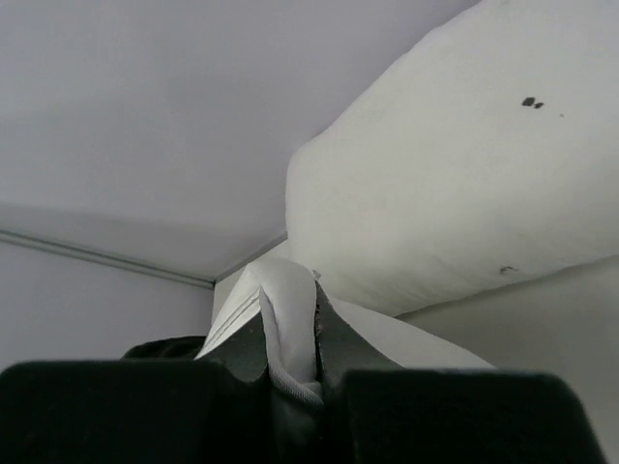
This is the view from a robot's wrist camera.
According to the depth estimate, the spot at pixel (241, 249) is 100.4 centimetres from the camera.
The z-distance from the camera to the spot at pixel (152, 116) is 58.6 centimetres.
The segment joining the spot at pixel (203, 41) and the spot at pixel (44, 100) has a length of 27.6 centimetres.
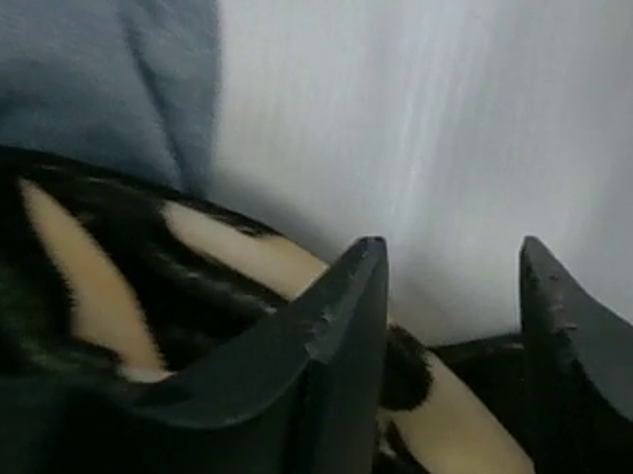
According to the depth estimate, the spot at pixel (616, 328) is 9.5 centimetres from the camera.
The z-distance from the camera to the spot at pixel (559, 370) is 8.2 centimetres.
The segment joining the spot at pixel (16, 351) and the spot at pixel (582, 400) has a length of 16.0 centimetres.
